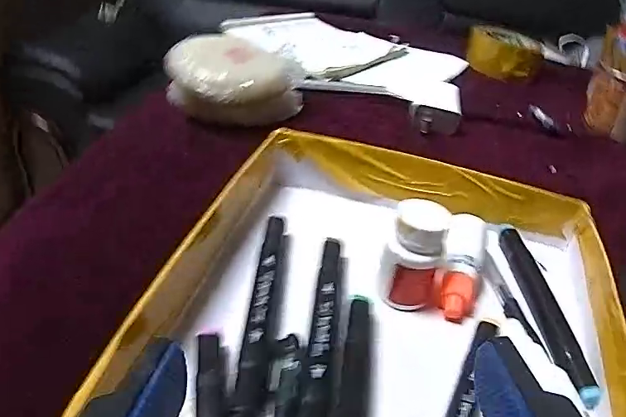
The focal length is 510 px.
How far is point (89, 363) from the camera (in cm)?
21.4
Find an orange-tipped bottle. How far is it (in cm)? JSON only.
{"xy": [459, 270], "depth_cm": 27.7}
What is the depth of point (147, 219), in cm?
30.9
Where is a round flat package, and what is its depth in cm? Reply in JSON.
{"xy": [231, 75], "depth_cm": 40.0}
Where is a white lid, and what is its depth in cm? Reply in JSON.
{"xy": [422, 219], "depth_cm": 25.3}
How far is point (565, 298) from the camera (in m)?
0.294
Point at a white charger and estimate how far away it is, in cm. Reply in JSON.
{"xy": [438, 112], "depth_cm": 46.3}
